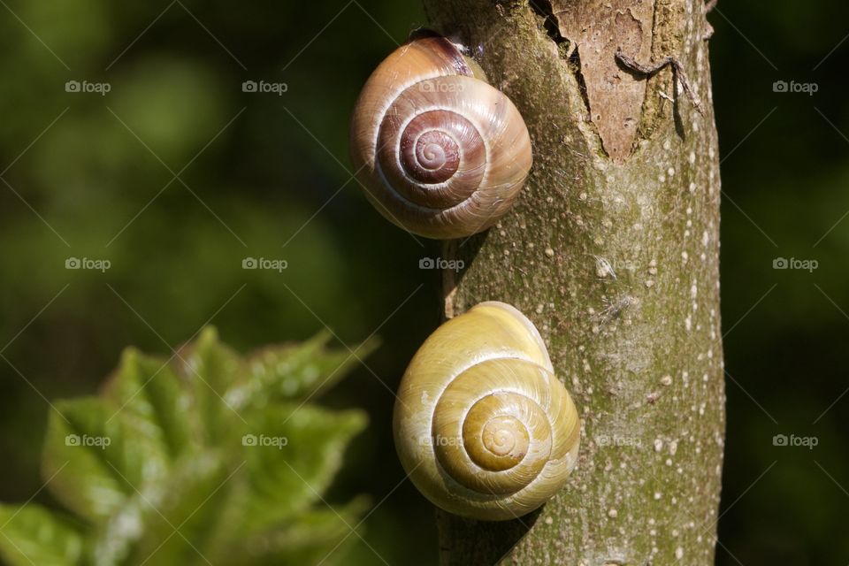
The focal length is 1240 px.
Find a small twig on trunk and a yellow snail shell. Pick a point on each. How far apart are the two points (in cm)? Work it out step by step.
Small twig on trunk: pixel (658, 67), depth ≈ 12.4 cm
Yellow snail shell: pixel (485, 416), depth ≈ 12.5 cm
Gap across the image ≈ 3.9 cm
Depth gap = 12.5 - 12.4 = 0.1 cm
Total distance = √(gap across the image² + depth gap²) = √(3.9² + 0.1²) = 3.9 cm
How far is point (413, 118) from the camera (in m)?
0.128
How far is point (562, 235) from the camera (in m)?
0.126
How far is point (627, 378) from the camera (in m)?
0.127
